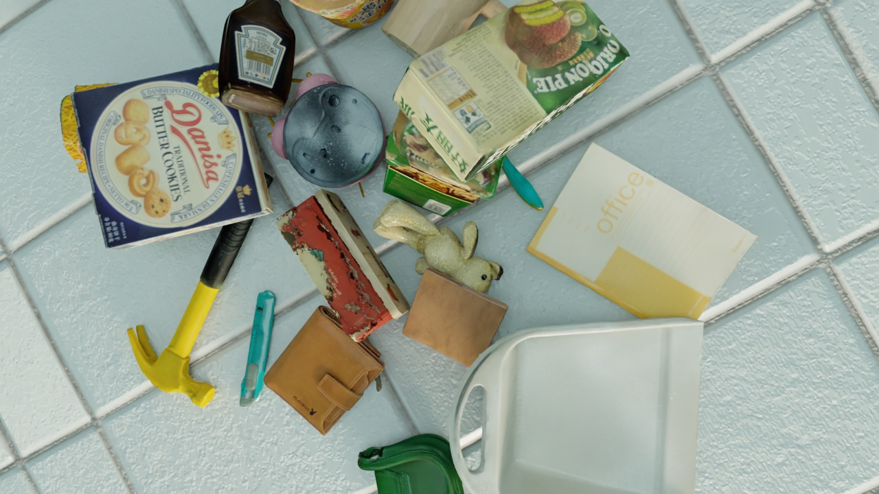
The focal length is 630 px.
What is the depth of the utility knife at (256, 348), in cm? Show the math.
Opposite edges: (269, 290), (248, 405)
Physical size across the view ~ 14.5 cm
Apparent size = sqrt((269 - 248)**2 + (405 - 290)**2) = 117 px
Depth = focal length * physical size / apparent size = 630 * 14.5 / 117 = 78.1 cm
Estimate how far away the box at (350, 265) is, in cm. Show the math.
Opposite edges: (302, 201), (381, 325)
Physical size across the view ~ 16.9 cm
Apparent size = sqrt((381 - 302)**2 + (325 - 201)**2) = 147 px
Depth = focal length * physical size / apparent size = 630 * 16.9 / 147 = 72.4 cm
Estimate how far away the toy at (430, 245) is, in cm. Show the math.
Opposite edges: (373, 229), (503, 268)
Physical size across the view ~ 15.2 cm
Apparent size = sqrt((503 - 373)**2 + (268 - 229)**2) = 136 px
Depth = focal length * physical size / apparent size = 630 * 15.2 / 136 = 70.4 cm
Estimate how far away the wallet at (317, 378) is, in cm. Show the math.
Opposite edges: (366, 340), (300, 415)
Physical size across the view ~ 11.9 cm
Apparent size = sqrt((366 - 300)**2 + (415 - 340)**2) = 100 px
Depth = focal length * physical size / apparent size = 630 * 11.9 / 100 = 75.0 cm
